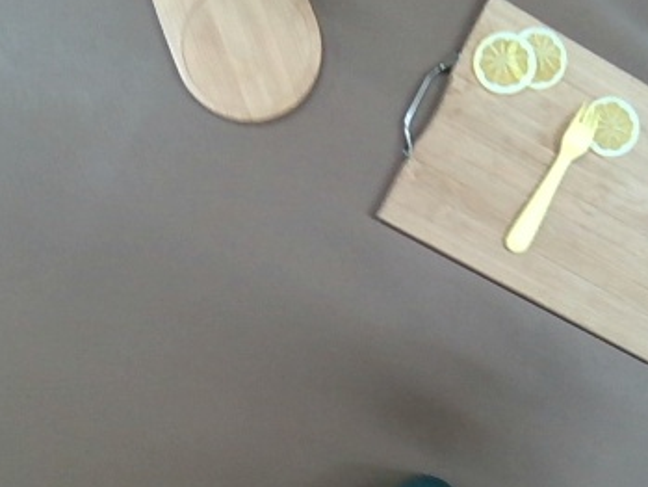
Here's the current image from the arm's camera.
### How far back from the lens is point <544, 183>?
Approximately 69.9 centimeters

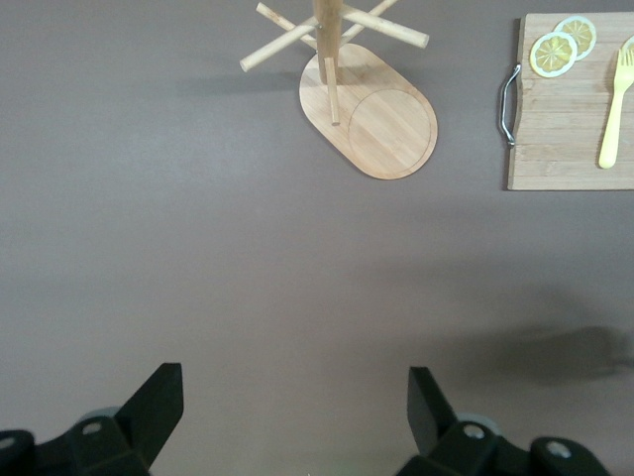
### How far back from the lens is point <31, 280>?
Approximately 61.0 centimeters

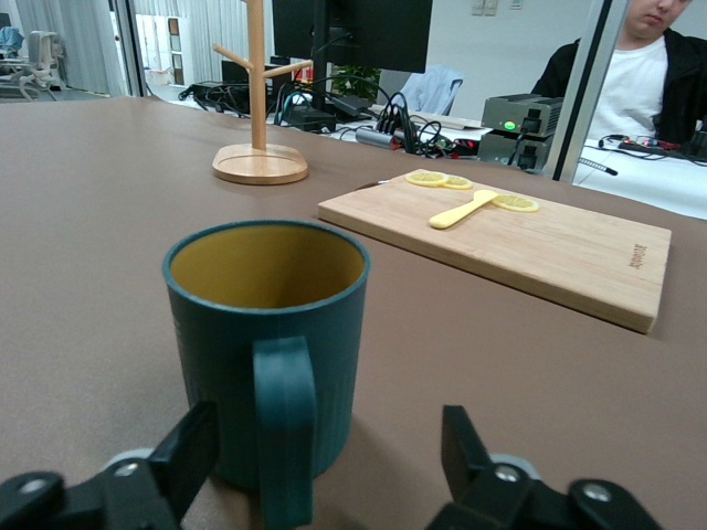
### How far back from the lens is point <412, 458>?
Approximately 20.7 centimeters

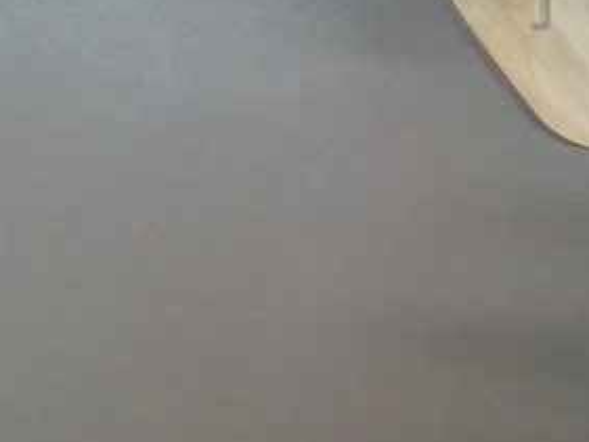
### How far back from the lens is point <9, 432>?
Approximately 66.6 centimeters

